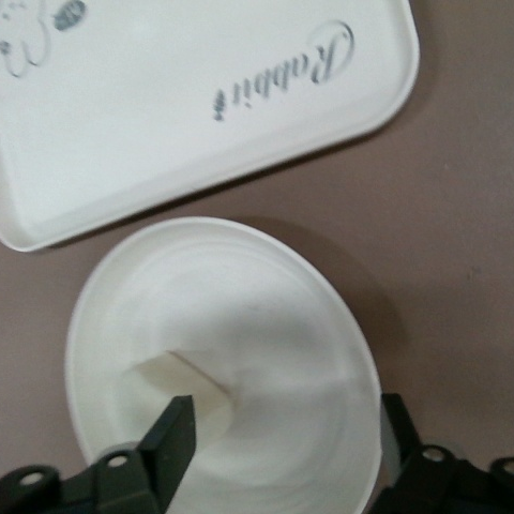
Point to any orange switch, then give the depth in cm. not visible
How far is the fingertip position from the plate at pixel x=278, y=320? A rough figure will do. 6 cm
